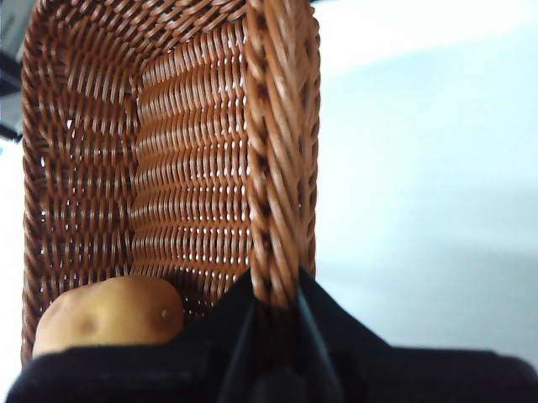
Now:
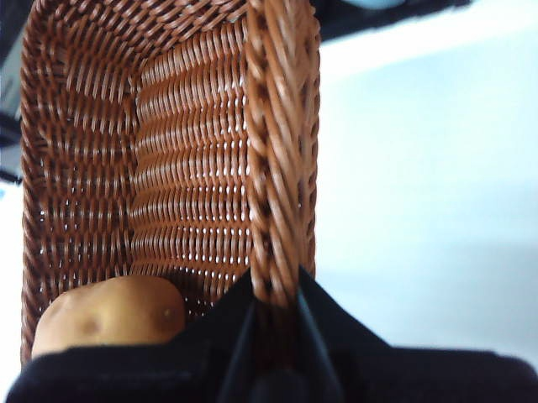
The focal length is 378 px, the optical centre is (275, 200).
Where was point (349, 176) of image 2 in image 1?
[378, 144]
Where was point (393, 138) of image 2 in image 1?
[432, 103]
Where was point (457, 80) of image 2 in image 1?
[508, 41]
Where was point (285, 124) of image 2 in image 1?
moved
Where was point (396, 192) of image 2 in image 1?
[433, 162]
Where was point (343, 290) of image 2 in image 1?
[367, 266]
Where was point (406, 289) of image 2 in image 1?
[441, 267]
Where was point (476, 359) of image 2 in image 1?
on the gripper
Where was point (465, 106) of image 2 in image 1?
[516, 69]
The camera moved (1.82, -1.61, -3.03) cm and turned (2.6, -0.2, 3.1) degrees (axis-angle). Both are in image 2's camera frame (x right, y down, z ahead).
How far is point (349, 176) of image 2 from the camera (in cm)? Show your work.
Same point in image 1: (378, 144)
Lens distortion: small
Corrected for the turn = (378, 144) rotated by (-2.6, 0.2, -3.1) degrees = (376, 156)
Disparity in x = 376 - 349 = 27 px
Pixels from centre = 376 - 275 = 101 px
Depth = (focal length * move right - pixels from centre * move ahead) / disparity = (378 * 1.82 - 101 * (-3.03)) / 27 = (687.96 - (-306.03)) / 27 = 993.99 / 27 = 36.8 cm
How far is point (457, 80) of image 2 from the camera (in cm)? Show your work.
Same point in image 1: (508, 41)
Lens distortion: small
Corrected for the turn = (508, 41) rotated by (-2.6, 0.2, -3.1) degrees = (497, 48)
Disparity in x = 497 - 457 = 40 px
Pixels from centre = 497 - 275 = 222 px
Depth = (focal length * move right - pixels from centre * move ahead) / disparity = (378 * 1.82 - 222 * (-3.03)) / 40 = (687.96 - (-672.66)) / 40 = 1360.62 / 40 = 34.0 cm
